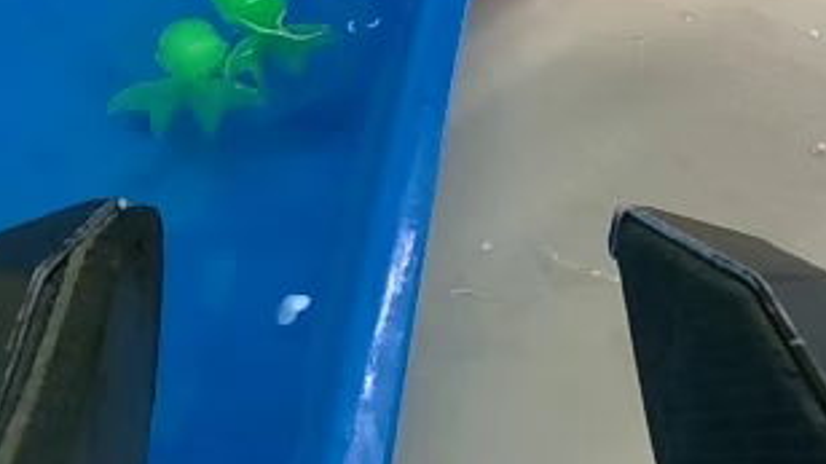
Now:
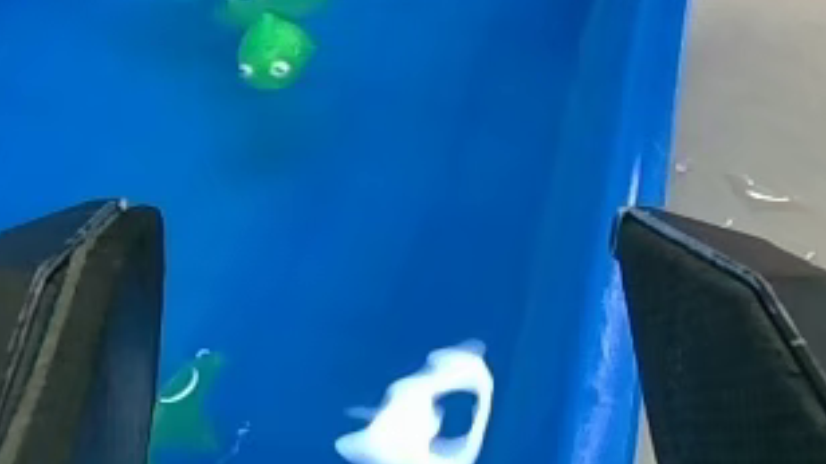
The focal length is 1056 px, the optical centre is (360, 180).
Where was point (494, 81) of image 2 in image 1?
[291, 171]
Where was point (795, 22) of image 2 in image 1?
[598, 92]
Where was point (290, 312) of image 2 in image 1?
hidden
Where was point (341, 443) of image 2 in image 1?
out of view
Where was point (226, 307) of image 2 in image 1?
out of view
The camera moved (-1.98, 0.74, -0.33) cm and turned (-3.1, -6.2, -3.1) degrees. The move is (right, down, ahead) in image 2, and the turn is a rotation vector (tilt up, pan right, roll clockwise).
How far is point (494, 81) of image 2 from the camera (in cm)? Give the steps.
Same point in image 1: (291, 171)
Lens distortion: small
Without the rotation = (291, 171) rotated by (3.1, 6.2, 3.1) degrees = (407, 113)
Disparity in x = 407 - 494 = -87 px
Pixels from centre = 407 - 360 = 47 px
Depth = (focal length · move right - pixels from centre · move ahead) / disparity = (1056 · (-1.98) - 47 · (-0.33)) / (-87) = (-2090.88 - (-15.51)) / (-87) = -2075.37 / (-87) = 23.9 cm
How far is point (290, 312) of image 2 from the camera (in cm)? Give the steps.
Same point in image 1: hidden, so can't triangulate
Depth by eye ≈ 19.3 cm
